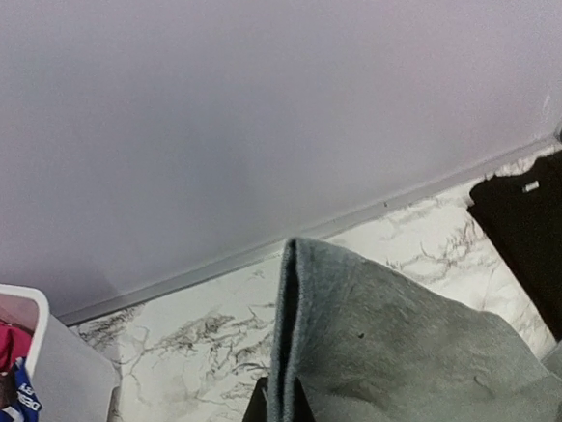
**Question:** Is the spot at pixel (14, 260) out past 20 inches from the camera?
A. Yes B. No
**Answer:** B.

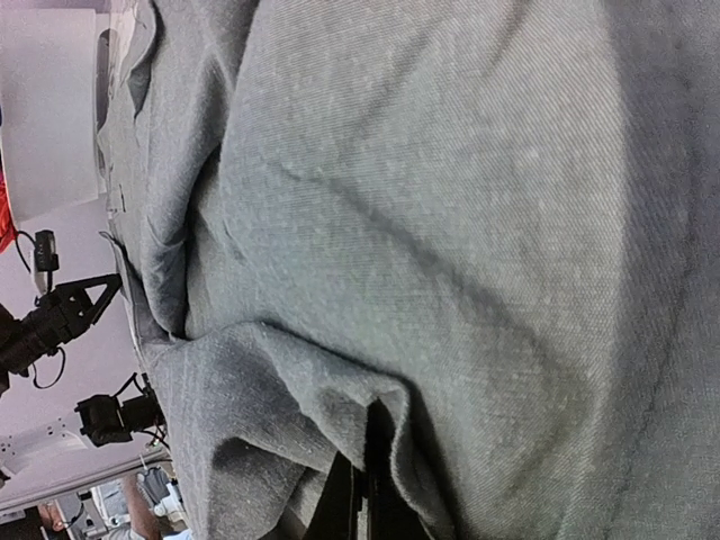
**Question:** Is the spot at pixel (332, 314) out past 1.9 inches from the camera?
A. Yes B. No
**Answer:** A.

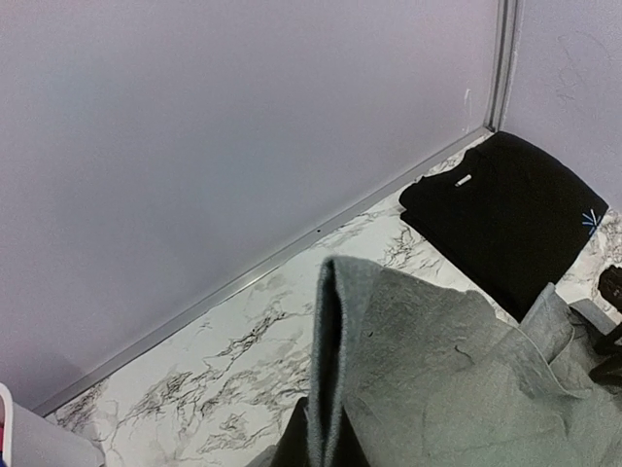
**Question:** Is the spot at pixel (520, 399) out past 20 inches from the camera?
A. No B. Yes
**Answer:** A.

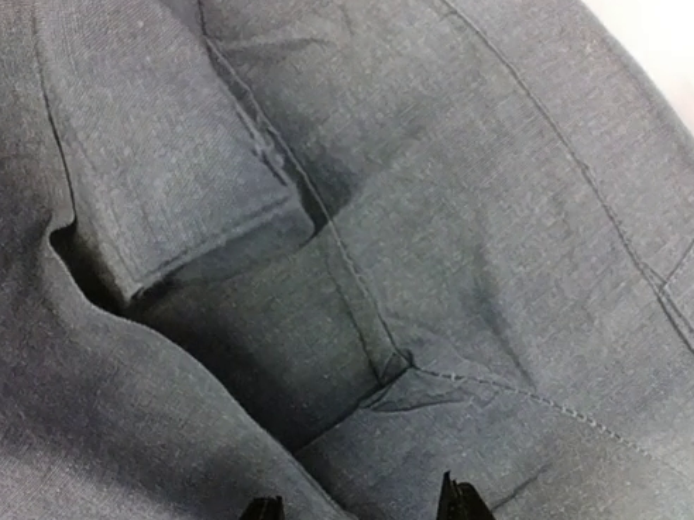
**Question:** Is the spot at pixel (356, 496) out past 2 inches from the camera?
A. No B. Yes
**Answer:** B.

